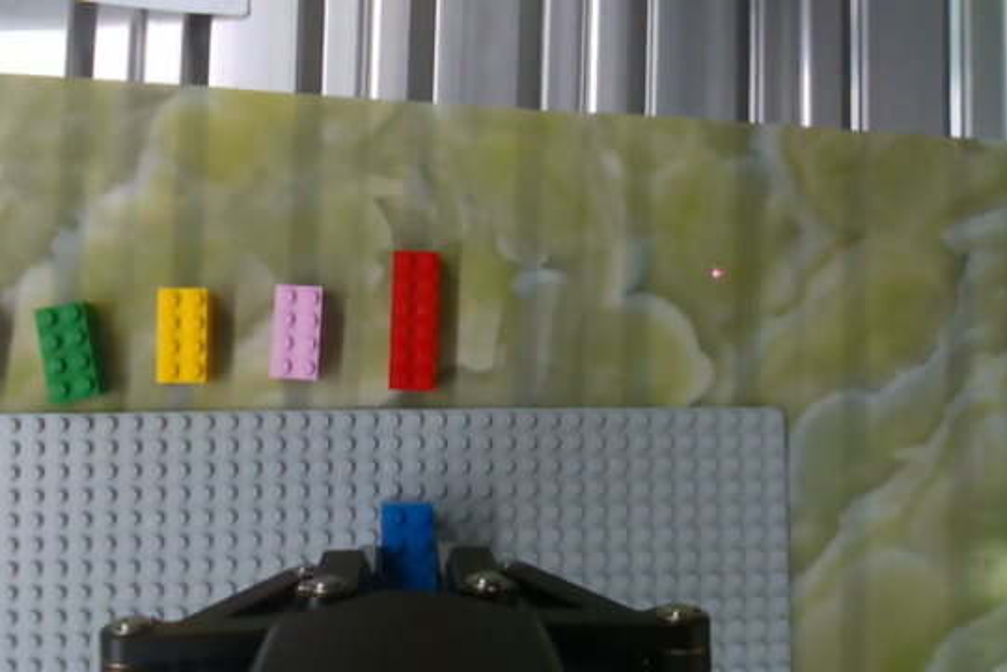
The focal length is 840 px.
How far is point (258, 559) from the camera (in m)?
0.286
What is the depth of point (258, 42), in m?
0.301
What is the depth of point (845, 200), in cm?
31.0
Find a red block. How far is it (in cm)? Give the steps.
Position in the image: (414, 264)
Edge pixels: (413, 389), (417, 253)
Size in the image = sqrt((417 - 413)^2 + (389 - 253)^2) = 136 px
Real size ≈ 4.7 cm
Depth = focal length * real size / size in the image = 840 * 4.7 / 136 = 29.0 cm
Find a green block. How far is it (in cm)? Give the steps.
Position in the image: (64, 320)
Edge pixels: (61, 307), (78, 400)
Size in the image = sqrt((78 - 61)^2 + (400 - 307)^2) = 95 px
Real size ≈ 3.1 cm
Depth = focal length * real size / size in the image = 840 * 3.1 / 95 = 27.4 cm
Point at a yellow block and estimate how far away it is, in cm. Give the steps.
Position in the image: (183, 305)
Edge pixels: (183, 288), (183, 383)
Size in the image = 383 - 288 = 95 px
Real size ≈ 3.2 cm
Depth = focal length * real size / size in the image = 840 * 3.2 / 95 = 28.3 cm
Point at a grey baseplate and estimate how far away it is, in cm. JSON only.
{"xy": [21, 525], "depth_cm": 28.2}
